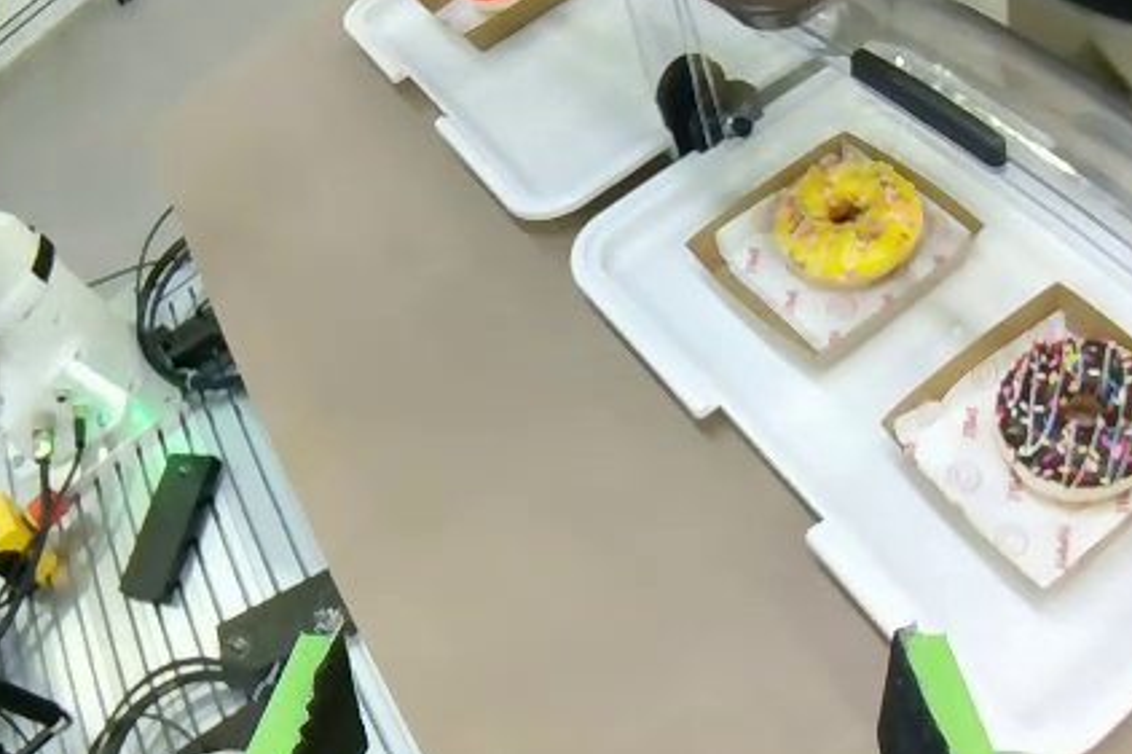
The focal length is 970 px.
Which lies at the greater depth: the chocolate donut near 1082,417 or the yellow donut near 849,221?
I'd go with the yellow donut.
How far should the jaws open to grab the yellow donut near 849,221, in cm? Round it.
Around 10 cm, I'd say.
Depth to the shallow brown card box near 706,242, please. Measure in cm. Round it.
About 62 cm from the camera.
